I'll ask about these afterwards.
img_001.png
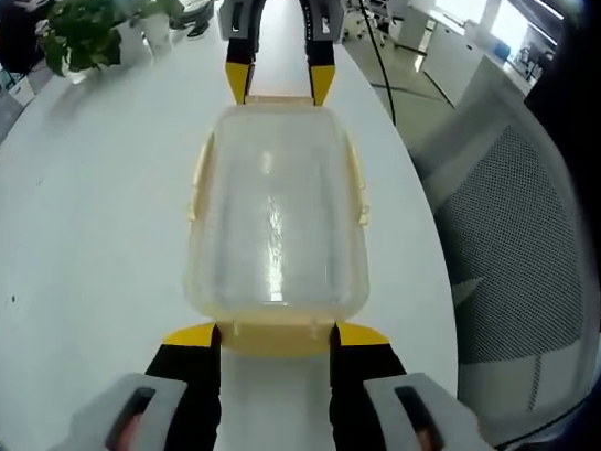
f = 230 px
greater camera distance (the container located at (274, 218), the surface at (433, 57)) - the surface at (433, 57)
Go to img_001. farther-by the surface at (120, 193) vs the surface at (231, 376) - 60mm
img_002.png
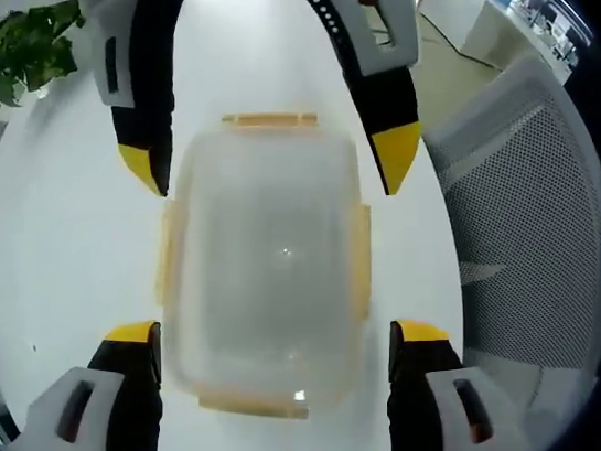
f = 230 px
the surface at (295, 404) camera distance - 161mm
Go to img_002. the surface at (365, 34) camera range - 50mm
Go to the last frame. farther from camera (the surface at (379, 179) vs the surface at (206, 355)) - the surface at (379, 179)
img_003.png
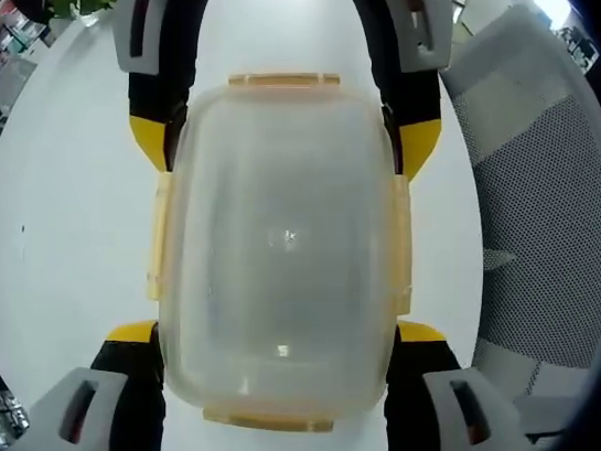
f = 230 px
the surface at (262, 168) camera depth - 162mm
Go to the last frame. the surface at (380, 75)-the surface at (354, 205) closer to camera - the surface at (380, 75)
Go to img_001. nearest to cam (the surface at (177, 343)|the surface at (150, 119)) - the surface at (177, 343)
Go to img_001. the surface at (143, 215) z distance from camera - 213mm
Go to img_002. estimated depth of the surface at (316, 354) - 172mm
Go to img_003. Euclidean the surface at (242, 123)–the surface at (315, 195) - 77mm
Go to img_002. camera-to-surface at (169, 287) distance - 180mm
